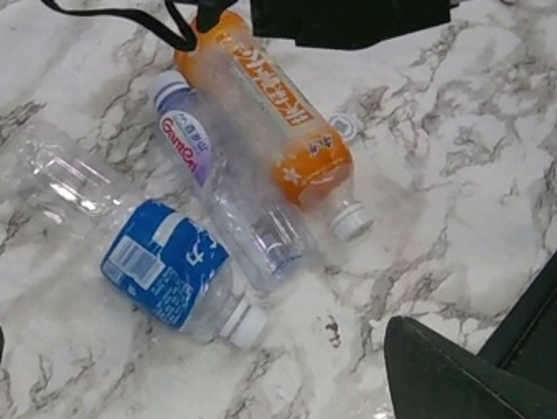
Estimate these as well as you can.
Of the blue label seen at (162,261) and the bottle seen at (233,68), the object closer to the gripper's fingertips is the blue label.
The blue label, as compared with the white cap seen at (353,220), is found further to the left in the image.
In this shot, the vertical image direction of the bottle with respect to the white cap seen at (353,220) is up.
